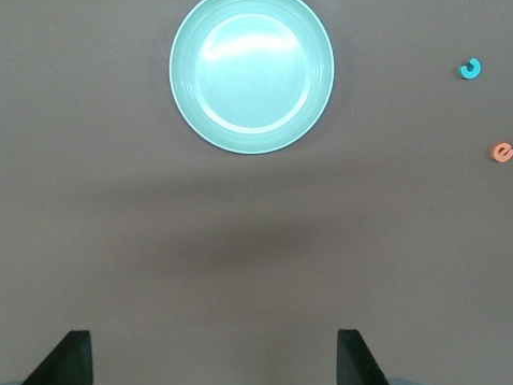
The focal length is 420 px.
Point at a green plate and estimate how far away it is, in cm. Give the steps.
Position in the image: (251, 62)
Endpoints: (192, 9), (310, 127)
Size in pixels = √((310 - 192)² + (127 - 9)²) = 167 px
Physical size ≈ 19.7 cm
Distance = focal length · physical size / size in pixels = 420 · 19.7 / 167 = 49.5 cm
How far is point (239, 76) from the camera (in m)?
0.52
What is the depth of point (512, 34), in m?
0.51
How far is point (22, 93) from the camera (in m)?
0.52
